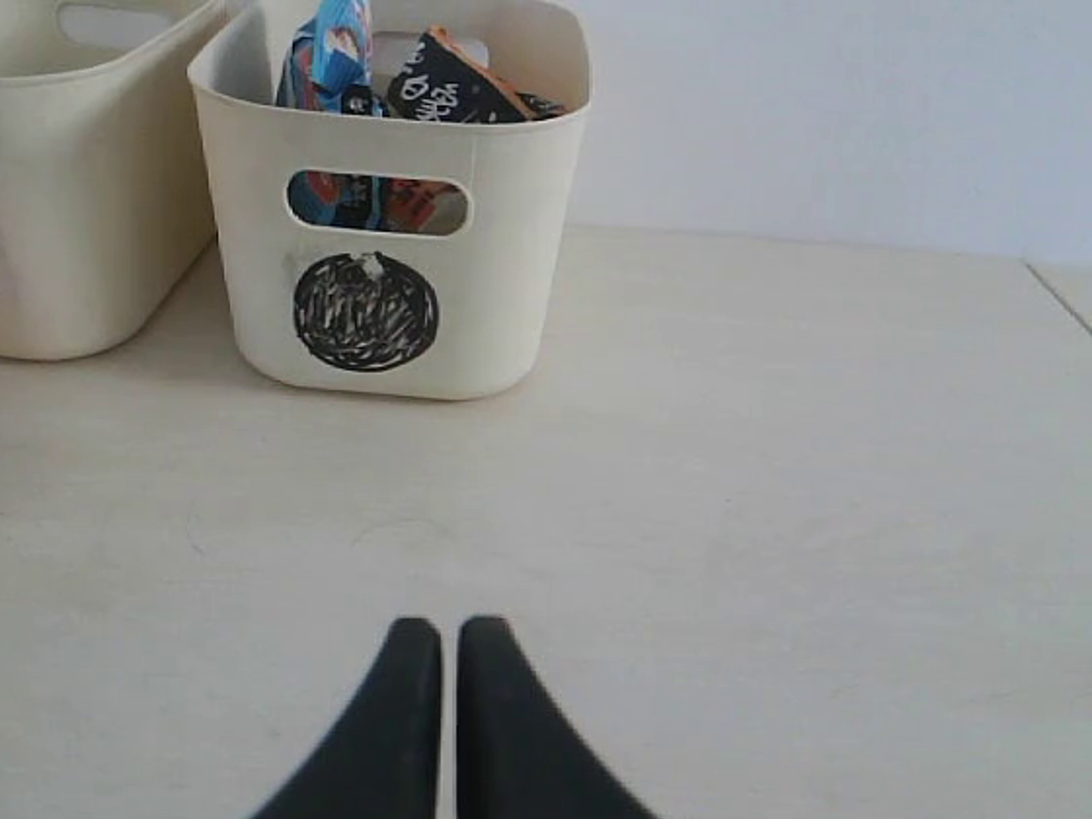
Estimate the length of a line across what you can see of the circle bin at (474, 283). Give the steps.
True span ~ 15.5 cm
Edges: (215, 199), (566, 199)
Span in the image = 566 - 215 = 351 px
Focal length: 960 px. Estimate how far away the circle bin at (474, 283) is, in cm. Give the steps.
Depth = focal length * true span / span in the image = 960 * 15.5 / 351 = 42.4 cm
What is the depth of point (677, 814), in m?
0.302
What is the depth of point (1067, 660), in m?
0.363
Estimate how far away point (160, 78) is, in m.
0.464
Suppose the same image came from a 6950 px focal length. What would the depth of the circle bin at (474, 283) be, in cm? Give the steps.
Depth = focal length * true span / span in the image = 6950 * 15.5 / 351 = 306.9 cm
